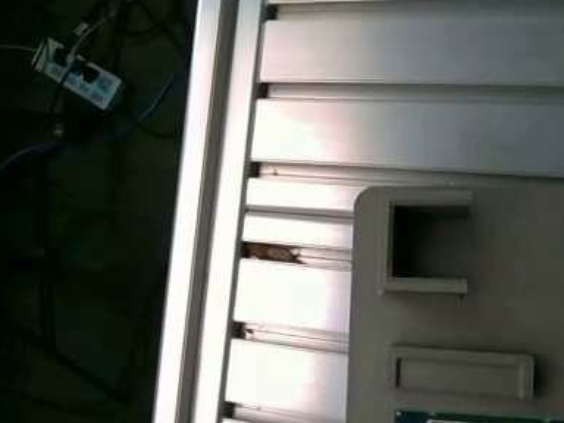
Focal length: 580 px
**Question:** Camera-to-surface at column 137, row 378 range (inches)?
**Answer:** 40.2 inches.

**Question:** how far behind the surface at column 461, row 382, depth-wise, is the surface at column 72, row 22 (inches)?
**Answer:** 35.3 inches.

**Question:** At what distance from the camera does the surface at column 135, row 389 appear (inches)?
**Answer:** 40.1 inches.

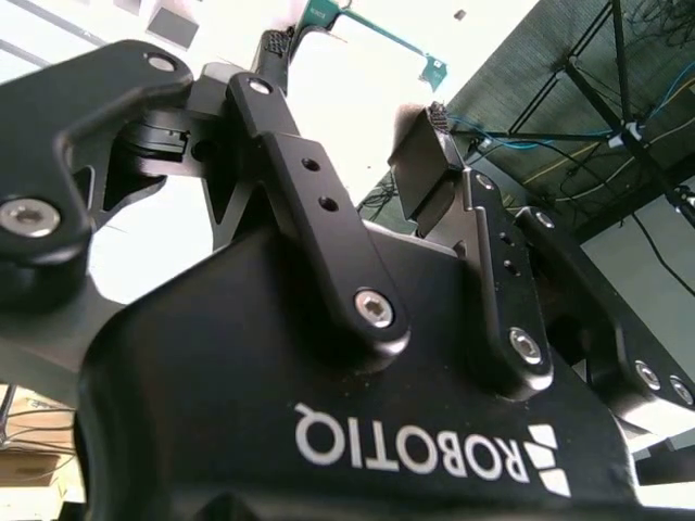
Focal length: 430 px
**Question:** Camera-to-surface at column 228, row 355 range (inches)?
**Answer:** 2.5 inches.

**Question:** how far behind the surface at column 475, row 223, depth-wise, is the surface at column 457, row 51 (inches)?
**Answer:** 8.6 inches.

**Question:** At what distance from the camera does the surface at column 117, row 337 appear (inches)?
**Answer:** 2.4 inches.

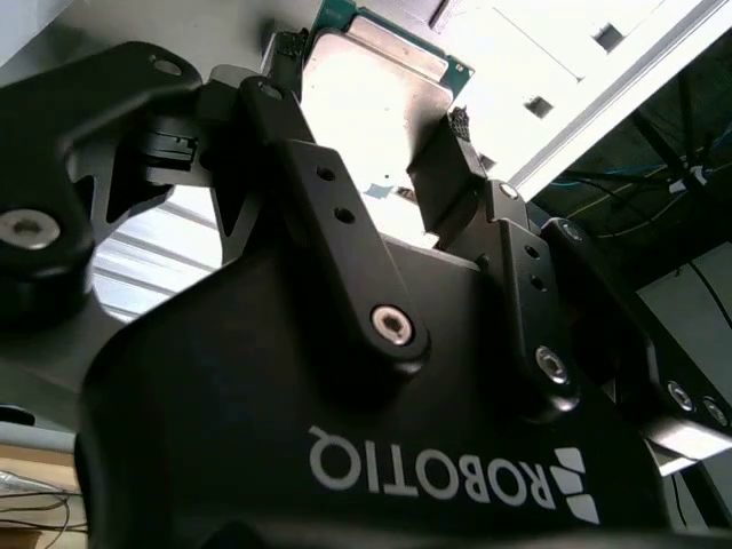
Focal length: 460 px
**Question:** Camera-to-surface at column 459, row 143 range (inches)?
**Answer:** 5.7 inches.

**Question:** how far behind the surface at column 516, row 237, depth-wise, is the surface at column 641, row 142 (inches)?
**Answer:** 41.6 inches.

**Question:** At what distance from the camera does the surface at column 146, row 174 appear (inches)?
**Answer:** 4.3 inches.

